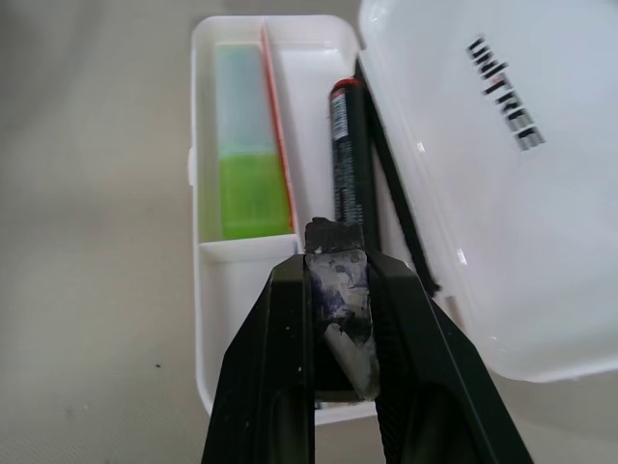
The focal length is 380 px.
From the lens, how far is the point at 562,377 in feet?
0.330

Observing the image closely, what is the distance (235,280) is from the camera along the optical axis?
0.527 ft

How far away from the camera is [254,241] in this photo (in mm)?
144

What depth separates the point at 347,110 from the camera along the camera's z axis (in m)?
0.174

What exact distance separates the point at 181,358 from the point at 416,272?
97 millimetres

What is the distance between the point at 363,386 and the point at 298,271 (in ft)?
0.086

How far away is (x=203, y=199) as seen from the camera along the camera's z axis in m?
0.154

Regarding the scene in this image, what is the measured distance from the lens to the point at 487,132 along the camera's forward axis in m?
0.132

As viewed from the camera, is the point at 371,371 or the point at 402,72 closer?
the point at 371,371

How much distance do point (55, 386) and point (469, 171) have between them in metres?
0.171

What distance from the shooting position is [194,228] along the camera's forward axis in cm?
14.2

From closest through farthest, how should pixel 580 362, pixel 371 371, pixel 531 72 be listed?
pixel 371 371, pixel 580 362, pixel 531 72

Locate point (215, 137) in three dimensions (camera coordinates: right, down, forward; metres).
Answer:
(-0.040, -0.043, 0.173)

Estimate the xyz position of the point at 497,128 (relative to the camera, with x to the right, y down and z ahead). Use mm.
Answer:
(66, -35, 128)

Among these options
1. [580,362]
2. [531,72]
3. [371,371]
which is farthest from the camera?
[531,72]

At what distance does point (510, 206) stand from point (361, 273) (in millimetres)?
68

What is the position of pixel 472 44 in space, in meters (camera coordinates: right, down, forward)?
(0.064, -0.070, 0.141)

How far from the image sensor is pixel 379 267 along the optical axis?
0.080 meters

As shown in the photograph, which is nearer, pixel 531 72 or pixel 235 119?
pixel 531 72

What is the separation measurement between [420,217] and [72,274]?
0.147 meters

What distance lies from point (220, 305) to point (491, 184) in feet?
0.368

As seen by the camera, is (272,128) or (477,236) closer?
(477,236)

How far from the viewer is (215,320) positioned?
0.154m
